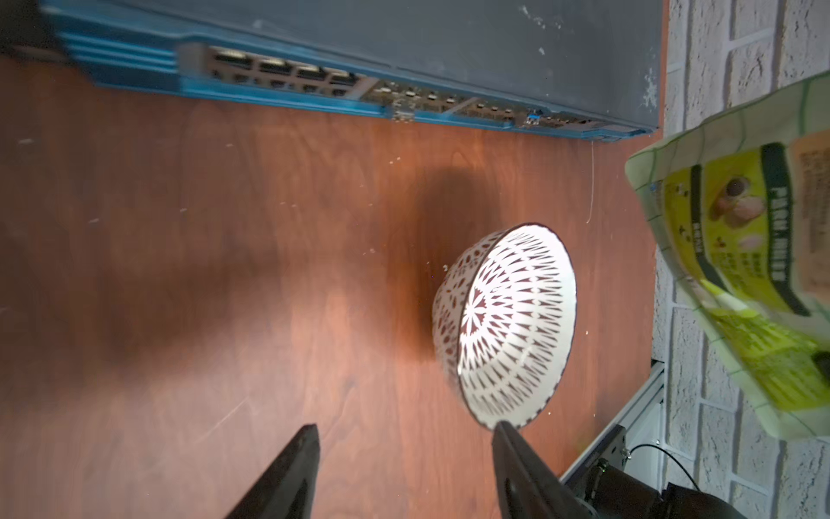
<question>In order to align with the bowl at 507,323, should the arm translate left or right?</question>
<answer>right</answer>
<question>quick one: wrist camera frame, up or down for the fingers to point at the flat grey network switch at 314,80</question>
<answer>up</answer>
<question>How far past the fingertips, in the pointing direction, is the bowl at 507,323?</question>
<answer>11.4 cm</answer>
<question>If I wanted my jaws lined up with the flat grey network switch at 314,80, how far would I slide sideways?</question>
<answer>left 3.8 cm</answer>
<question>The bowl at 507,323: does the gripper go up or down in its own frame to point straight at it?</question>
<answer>down</answer>
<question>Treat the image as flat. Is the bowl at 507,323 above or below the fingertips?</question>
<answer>above</answer>
